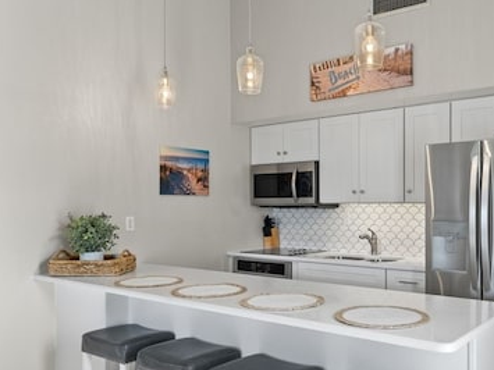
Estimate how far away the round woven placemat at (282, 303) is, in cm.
234.9
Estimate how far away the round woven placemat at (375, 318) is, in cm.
204.9
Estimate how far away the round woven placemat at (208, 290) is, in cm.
262.3
